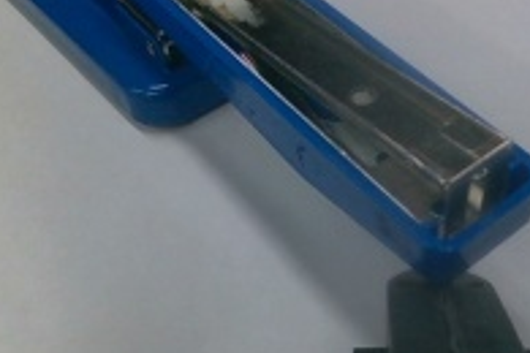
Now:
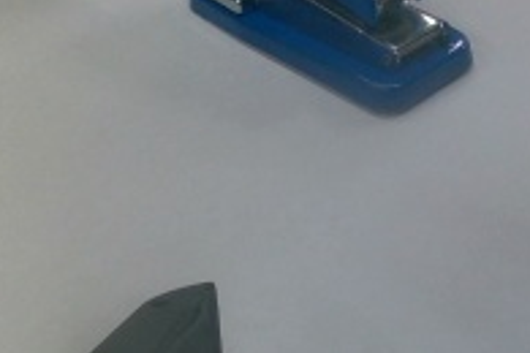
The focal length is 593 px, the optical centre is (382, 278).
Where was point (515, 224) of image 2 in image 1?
[289, 342]
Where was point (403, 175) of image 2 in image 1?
[152, 237]
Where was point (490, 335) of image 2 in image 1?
out of view
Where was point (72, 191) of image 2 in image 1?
out of view
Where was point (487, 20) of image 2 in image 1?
out of view
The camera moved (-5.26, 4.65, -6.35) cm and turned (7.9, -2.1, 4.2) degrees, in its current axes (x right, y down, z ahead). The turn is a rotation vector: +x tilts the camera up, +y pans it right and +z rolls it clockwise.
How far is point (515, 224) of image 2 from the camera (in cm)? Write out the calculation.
In image 1: (289, 342)
Lens distortion: small
Without the rotation = (289, 342) rotated by (-7.9, 2.1, -4.2) degrees = (317, 432)
Disparity in y = 432 - 224 = 208 px
Pixels from centre = 432 - 278 = 154 px
Depth = (focal length * move down - pixels from centre * move ahead) / disparity = (593 * 4.65 - 154 * (-6.35)) / 208 = (2757.45 - (-977.9)) / 208 = 3735.35 / 208 = 18.0 cm
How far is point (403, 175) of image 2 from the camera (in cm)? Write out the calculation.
In image 1: (152, 237)
Lens distortion: small
Without the rotation = (152, 237) rotated by (-7.9, 2.1, -4.2) degrees = (177, 335)
Disparity in x = 177 - 403 = -226 px
Pixels from centre = 177 - 382 = -205 px
Depth = (focal length * move right - pixels from centre * move ahead) / disparity = (593 * (-5.26) - (-205) * (-6.35)) / (-226) = (-3119.18 - 1301.75) / (-226) = -4420.93 / (-226) = 19.6 cm
